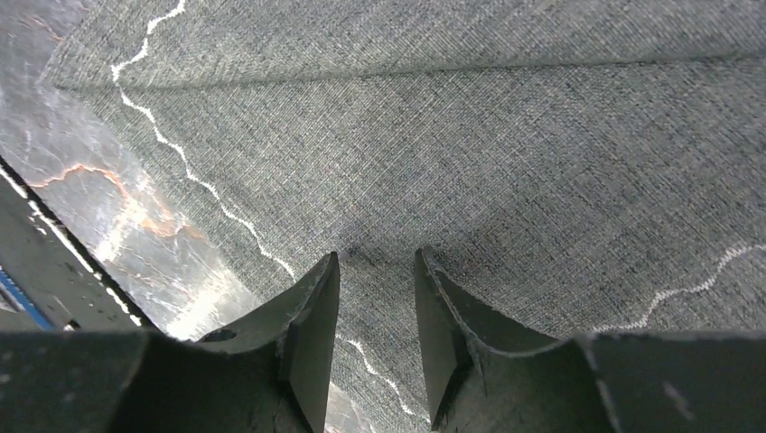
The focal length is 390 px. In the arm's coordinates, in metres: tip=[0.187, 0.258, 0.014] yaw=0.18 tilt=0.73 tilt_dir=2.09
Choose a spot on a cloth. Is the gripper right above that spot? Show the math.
Cloth: at (527, 134)
Spot straight below the gripper: (383, 255)
Offset right in the image ≈ 0.051 m
Offset up in the image ≈ 0.047 m
Image right, in the arm's axes = (cos(yaw), sin(yaw)) = (cos(0.18), sin(0.18)) = (0.984, 0.179)
Image up, in the arm's axes = (-sin(yaw), cos(yaw)) = (-0.179, 0.984)
Move = offset right * image right + offset up * image up = 0.051 * (0.984, 0.179) + 0.047 * (-0.179, 0.984) = (0.042, 0.055) m
New position = tip + move = (0.187, 0.258) + (0.042, 0.055) = (0.229, 0.313) m
Length of the move = sqrt(0.042^2 + 0.055^2) = 0.069 m
Lined up (within 0.02 m)? 0.069 >= 0.02, so no
